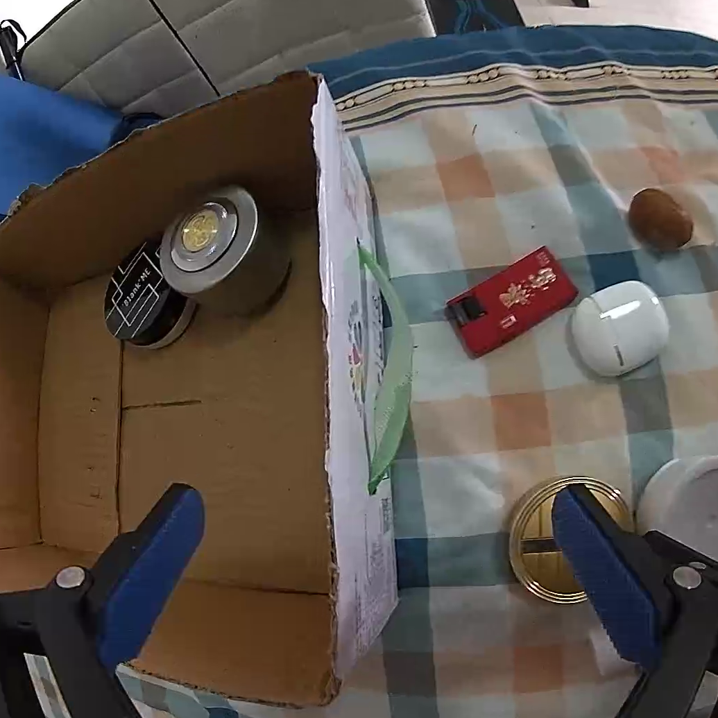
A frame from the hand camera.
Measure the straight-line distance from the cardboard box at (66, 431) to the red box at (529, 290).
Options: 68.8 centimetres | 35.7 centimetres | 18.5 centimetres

35.7 centimetres

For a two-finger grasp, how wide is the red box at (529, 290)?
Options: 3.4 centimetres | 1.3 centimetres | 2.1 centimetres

3.4 centimetres

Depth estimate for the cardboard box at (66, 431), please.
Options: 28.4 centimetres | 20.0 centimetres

28.4 centimetres

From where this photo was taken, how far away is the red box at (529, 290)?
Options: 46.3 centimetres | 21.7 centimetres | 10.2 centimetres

21.7 centimetres

